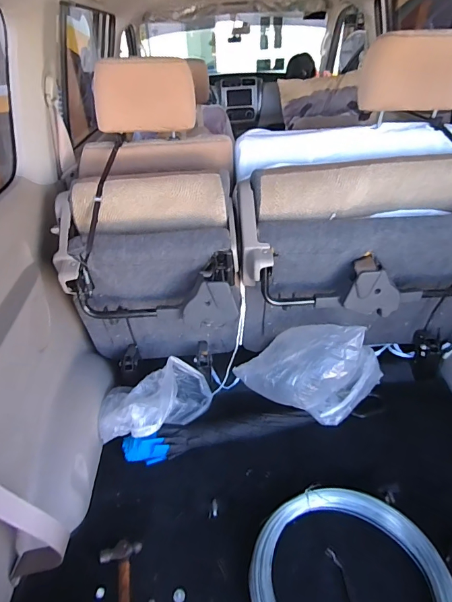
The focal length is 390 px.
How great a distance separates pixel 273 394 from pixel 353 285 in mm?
397

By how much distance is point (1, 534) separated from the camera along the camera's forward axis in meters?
0.83

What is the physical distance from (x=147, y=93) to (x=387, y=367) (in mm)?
1139

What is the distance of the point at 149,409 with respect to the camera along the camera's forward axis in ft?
3.60

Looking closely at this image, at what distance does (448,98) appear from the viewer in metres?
1.10

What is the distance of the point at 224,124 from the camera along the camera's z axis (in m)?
2.02

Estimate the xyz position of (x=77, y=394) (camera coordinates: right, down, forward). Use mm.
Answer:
(-445, 280, 1145)

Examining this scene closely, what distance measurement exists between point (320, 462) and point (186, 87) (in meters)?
1.13

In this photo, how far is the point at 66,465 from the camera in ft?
3.26

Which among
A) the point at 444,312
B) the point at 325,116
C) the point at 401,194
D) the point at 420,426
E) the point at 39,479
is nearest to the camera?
the point at 39,479

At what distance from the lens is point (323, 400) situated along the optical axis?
1.19m

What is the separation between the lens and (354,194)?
41.26 inches

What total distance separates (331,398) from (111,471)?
26.82 inches

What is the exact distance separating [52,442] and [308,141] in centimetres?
109.4

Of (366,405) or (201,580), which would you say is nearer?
(201,580)

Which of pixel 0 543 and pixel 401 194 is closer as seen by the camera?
pixel 0 543

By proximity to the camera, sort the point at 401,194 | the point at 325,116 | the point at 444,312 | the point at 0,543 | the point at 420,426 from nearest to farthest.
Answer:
the point at 0,543 → the point at 401,194 → the point at 420,426 → the point at 444,312 → the point at 325,116

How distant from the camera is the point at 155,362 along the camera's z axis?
126.5cm

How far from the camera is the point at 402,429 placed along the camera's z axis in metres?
1.19

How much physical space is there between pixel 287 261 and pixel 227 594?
31.42 inches

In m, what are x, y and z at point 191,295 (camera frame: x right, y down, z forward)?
(-0.089, -0.013, 0.993)

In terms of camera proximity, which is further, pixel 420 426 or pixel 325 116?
pixel 325 116

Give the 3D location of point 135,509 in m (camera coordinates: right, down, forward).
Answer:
(-0.242, 0.554, 1.016)
